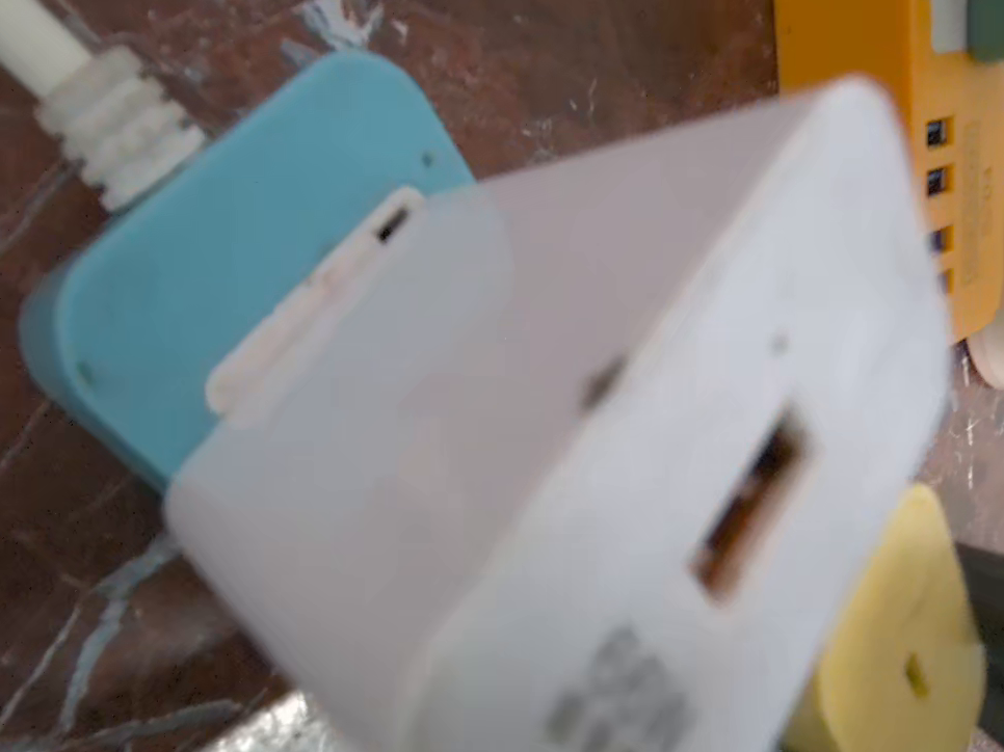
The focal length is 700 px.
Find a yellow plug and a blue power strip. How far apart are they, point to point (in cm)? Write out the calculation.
Yellow plug: pixel (894, 686), depth ≈ 7.6 cm
Blue power strip: pixel (222, 275), depth ≈ 7.2 cm
Offset across the image ≈ 8.2 cm
Depth offset = 7.6 - 7.2 = 0.4 cm
Distance = sqrt(offset across the image^2 + depth offset^2) = sqrt(8.2^2 + 0.4^2) = 8.2 cm
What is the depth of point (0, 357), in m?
0.085
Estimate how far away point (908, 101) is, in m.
0.145
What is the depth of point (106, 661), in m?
0.097
